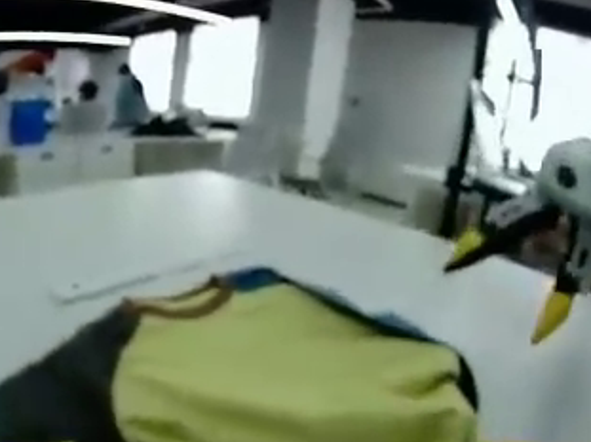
What distance is there between the spot at (8, 365) and the spot at (278, 118)? Give it in meters. 4.60 metres
Which is the more distant of the spot at (455, 78) and the spot at (531, 116)? the spot at (455, 78)
Please give distance of the spot at (306, 110) from the spot at (135, 40). Give it in meters. 3.78 metres
How far does the spot at (306, 110) lie from the point of view of this shot? Give it in meters. 4.47 metres
Using depth, how far is the spot at (531, 116) from the spot at (455, 78)? Give it in meters. 2.97 metres
Looking at this photo, is the spot at (135, 40) or the spot at (417, 86) farther from where the picture was taken? the spot at (135, 40)
Do you think the spot at (8, 365) or the spot at (278, 118) is closer to the camera? the spot at (8, 365)
